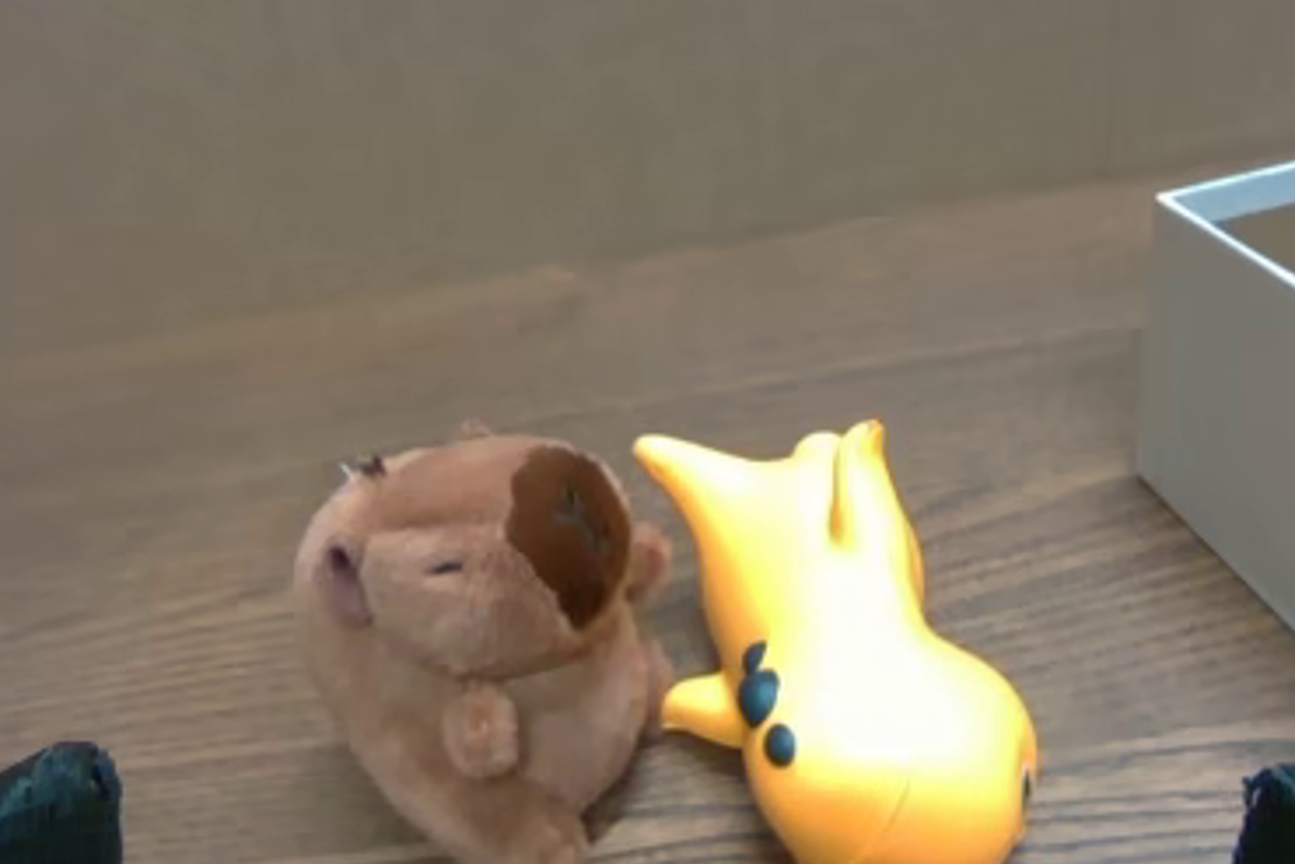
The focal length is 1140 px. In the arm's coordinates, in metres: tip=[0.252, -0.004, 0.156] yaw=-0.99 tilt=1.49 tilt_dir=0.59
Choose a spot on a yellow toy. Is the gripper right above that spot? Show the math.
Yellow toy: at (869, 715)
Spot straight below the gripper: below the picture
Gap right in the picture: about 0.023 m
Gap up in the picture: about 0.107 m
Picture right, in the arm's axes = (cos(yaw), sin(yaw)) = (cos(-0.99), sin(-0.99)) = (0.549, -0.836)
Picture up, in the arm's axes = (-sin(yaw), cos(yaw)) = (0.836, 0.549)
Move = gap right * picture right + gap up * picture up = 0.023 * (0.549, -0.836) + 0.107 * (0.836, 0.549) = (0.102, 0.040) m
Target = tip + move = (0.252, -0.004) + (0.102, 0.040) = (0.354, 0.036) m
Distance to move = sqrt(0.102^2 + 0.040^2) = 0.110 m
Lined up (within 0.02 m)? 0.110 >= 0.02, so no
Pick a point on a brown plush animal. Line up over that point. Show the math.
Brown plush animal: at (481, 568)
Spot straight below the gripper: below the picture
Gap right in the picture: about -0.056 m
Gap up in the picture: about 0.129 m
Picture right, in the arm's axes = (cos(yaw), sin(yaw)) = (cos(-0.99), sin(-0.99)) = (0.549, -0.836)
Picture up, in the arm's axes = (-sin(yaw), cos(yaw)) = (0.836, 0.549)
Move = gap right * picture right + gap up * picture up = -0.056 * (0.549, -0.836) + 0.129 * (0.836, 0.549) = (0.077, 0.118) m
Target = tip + move = (0.252, -0.004) + (0.077, 0.118) = (0.329, 0.114) m
Distance to move = sqrt(0.077^2 + 0.118^2) = 0.141 m
Lined up already (within 0.02 m)? 0.141 >= 0.02, so no
